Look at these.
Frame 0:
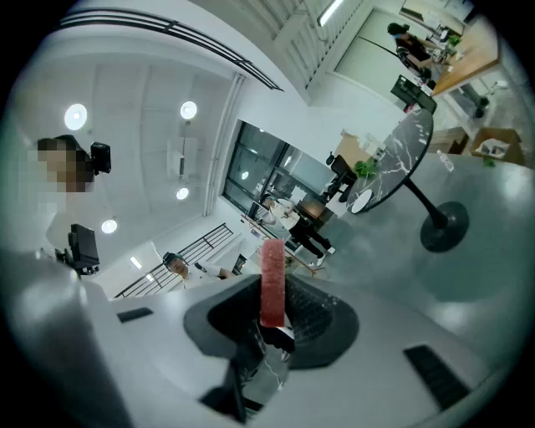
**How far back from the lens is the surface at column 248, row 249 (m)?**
6.20

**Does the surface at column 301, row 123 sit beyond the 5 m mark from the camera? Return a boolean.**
False

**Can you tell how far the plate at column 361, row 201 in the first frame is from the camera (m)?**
0.62

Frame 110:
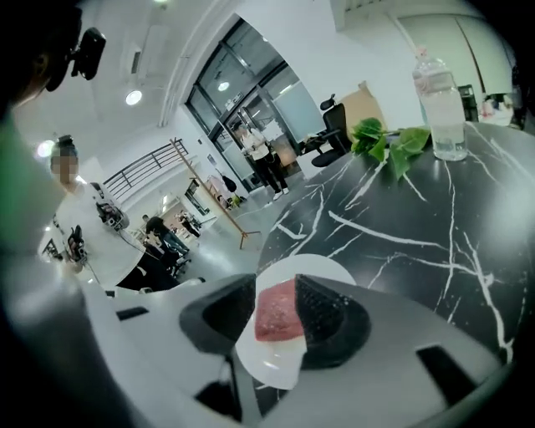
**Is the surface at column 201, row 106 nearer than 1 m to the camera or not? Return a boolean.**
False

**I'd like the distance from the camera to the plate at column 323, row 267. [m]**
0.14

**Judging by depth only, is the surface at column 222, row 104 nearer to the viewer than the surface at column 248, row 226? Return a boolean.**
False

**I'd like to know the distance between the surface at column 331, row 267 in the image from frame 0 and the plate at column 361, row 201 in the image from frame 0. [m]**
1.77

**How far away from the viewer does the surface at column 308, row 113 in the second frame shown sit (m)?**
2.45

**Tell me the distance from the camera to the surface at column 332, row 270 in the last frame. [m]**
0.13

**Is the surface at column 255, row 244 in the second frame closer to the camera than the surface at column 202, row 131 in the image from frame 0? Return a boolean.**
True

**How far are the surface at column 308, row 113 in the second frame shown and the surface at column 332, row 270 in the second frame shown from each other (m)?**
3.44

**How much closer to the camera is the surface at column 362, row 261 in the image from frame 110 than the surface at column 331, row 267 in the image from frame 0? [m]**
1.85

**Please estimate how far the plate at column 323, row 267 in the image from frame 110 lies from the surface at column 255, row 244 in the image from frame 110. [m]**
1.80

